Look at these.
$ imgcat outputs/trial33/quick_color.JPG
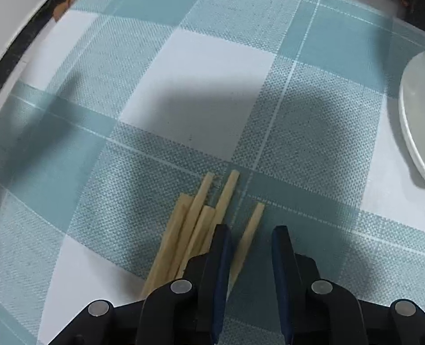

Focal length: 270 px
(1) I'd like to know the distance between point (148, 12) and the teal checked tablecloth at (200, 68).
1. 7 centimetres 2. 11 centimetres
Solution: 1
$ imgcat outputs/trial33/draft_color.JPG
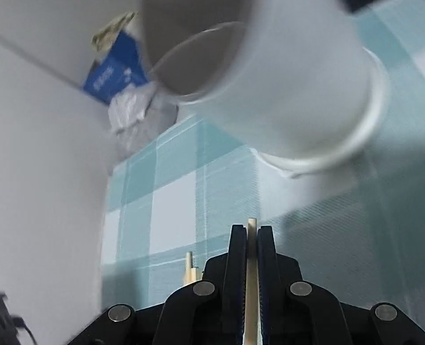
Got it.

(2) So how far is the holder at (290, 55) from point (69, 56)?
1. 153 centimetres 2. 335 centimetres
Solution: 1
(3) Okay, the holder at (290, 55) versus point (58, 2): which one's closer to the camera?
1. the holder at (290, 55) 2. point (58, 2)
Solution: 1
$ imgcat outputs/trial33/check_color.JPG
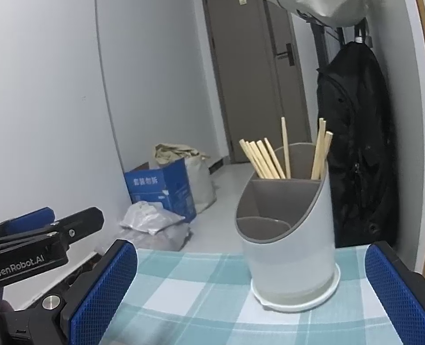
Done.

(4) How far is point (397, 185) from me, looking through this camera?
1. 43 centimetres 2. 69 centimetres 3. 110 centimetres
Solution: 1
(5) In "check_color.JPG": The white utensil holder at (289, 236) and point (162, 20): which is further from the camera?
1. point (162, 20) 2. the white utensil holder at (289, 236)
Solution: 1
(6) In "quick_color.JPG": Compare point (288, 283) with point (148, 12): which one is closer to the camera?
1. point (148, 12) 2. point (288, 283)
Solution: 2
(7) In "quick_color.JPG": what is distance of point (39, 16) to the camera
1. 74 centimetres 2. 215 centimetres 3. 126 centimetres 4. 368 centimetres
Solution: 1
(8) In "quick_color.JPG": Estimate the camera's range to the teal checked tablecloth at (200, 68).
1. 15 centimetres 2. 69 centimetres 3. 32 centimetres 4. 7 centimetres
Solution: 1
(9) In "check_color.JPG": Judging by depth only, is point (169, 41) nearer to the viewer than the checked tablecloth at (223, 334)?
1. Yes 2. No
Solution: 2
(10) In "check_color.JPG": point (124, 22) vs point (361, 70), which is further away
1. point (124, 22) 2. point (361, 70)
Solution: 1
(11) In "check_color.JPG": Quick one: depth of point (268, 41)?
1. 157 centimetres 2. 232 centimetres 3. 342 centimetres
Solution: 2
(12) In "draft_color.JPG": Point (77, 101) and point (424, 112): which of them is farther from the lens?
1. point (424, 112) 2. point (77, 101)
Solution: 2
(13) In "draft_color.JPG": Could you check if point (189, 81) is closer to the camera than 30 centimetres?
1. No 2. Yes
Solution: 2
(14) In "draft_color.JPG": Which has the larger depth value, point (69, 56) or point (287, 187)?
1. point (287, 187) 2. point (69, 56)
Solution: 2
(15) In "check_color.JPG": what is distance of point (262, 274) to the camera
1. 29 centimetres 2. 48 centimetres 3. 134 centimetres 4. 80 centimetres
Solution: 1
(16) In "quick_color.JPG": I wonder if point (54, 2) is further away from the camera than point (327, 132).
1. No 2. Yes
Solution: 2
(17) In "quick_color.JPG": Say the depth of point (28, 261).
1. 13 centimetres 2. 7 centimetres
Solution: 1
